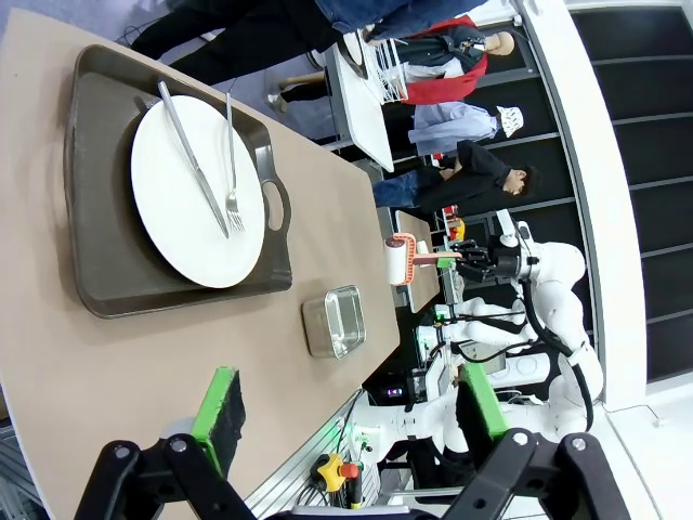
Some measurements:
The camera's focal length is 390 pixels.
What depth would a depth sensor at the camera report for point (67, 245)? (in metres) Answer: I'd estimate 0.30 metres.
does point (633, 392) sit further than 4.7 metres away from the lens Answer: nope
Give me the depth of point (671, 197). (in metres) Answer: Maybe 2.84 metres.
